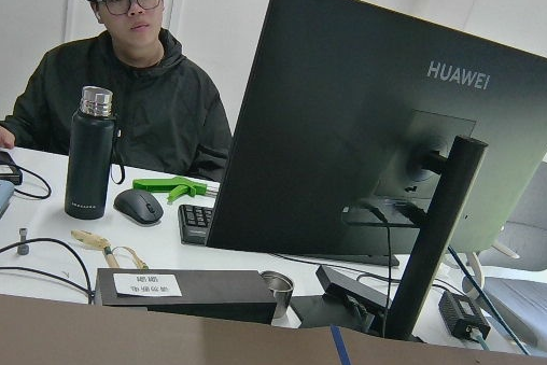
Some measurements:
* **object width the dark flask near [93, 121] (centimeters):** 7.0
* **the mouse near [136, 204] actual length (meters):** 0.093
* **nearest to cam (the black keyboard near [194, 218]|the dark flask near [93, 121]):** dark flask
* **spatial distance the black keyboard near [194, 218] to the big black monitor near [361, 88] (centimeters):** 47.7
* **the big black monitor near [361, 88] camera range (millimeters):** 569
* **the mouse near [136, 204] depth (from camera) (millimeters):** 935
